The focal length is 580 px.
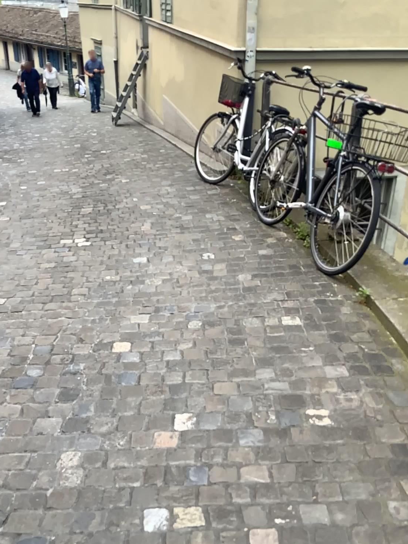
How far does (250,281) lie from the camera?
3.58 m

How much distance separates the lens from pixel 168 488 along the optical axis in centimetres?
193

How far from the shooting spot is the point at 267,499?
1.87 metres

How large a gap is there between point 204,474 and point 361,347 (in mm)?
1139

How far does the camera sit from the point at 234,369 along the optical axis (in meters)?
2.64

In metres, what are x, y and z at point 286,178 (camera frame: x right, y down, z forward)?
(0.62, -0.70, 4.43)

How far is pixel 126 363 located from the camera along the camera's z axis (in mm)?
2698

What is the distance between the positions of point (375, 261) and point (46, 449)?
7.83 feet

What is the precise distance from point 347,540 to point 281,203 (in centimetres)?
304

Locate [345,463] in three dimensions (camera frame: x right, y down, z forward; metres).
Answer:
(0.49, 0.67, 2.03)

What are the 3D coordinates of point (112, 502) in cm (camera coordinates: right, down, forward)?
(-30, 75, 187)

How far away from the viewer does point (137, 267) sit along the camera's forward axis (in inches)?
152

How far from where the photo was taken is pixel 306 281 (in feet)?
11.6

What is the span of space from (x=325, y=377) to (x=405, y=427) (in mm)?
427

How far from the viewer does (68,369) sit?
2.66 m

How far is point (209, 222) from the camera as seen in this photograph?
15.4 feet

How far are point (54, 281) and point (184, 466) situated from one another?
6.50 ft
